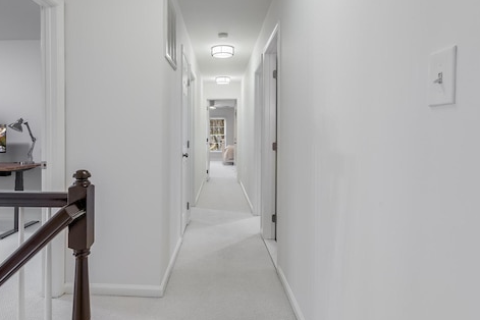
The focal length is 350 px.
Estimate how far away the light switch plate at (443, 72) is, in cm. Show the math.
Edge pixels: (442, 49), (440, 105)
Physical size ~ 13.2 cm
Apparent size = sqrt((442 - 440)**2 + (105 - 49)**2) = 56 px
Depth = focal length * physical size / apparent size = 350 * 13.2 / 56 = 82.5 cm
